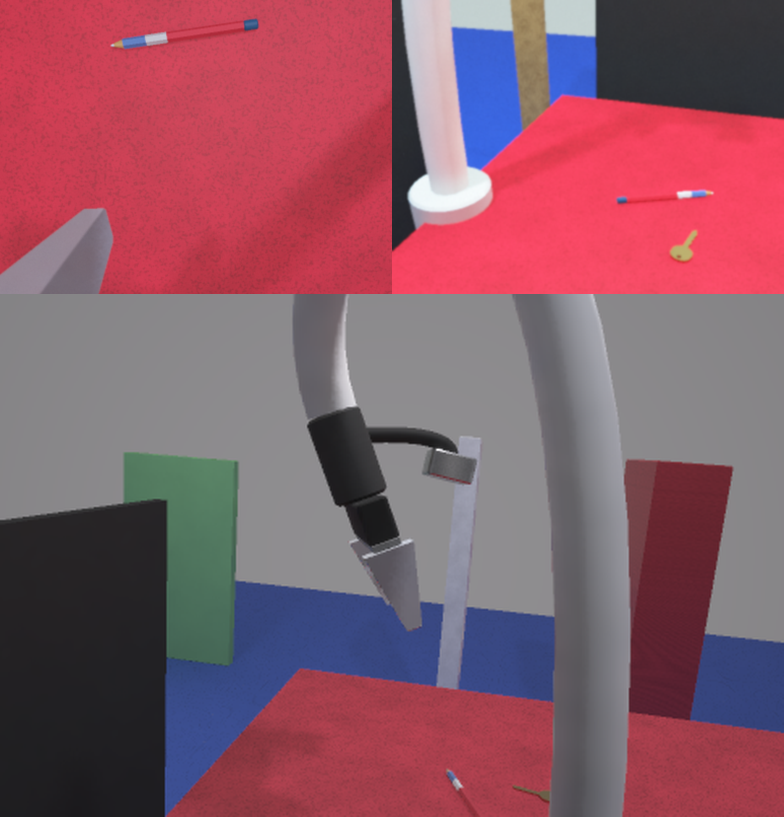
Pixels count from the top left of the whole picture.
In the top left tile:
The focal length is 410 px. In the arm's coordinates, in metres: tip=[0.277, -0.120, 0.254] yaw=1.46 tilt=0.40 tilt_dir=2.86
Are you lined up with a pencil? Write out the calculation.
Pencil: pixel (187, 34)
Where the gripper would land: (240, 150)
Gap right in the image ≈ -0.038 m
Gap up in the image ≈ 0.090 m
Image right, in the arm's axes = (cos(yaw), sin(yaw)) = (cos(1.46), sin(1.46)) = (0.111, 0.994)
Image up, in the arm's axes = (-sin(yaw), cos(yaw)) = (-0.994, 0.111)
Move = gap right · image right + gap up · image up = -0.038 · (0.111, 0.994) + 0.090 · (-0.994, 0.111) = (-0.094, -0.028) m
Target = tip + move = (0.277, -0.120) + (-0.094, -0.028) = (0.183, -0.148) m
Length of the move = √((-0.094)² + (-0.028)²) = 0.098 m
Lined up (within 0.02 m)? 0.098 ≥ 0.02, so no
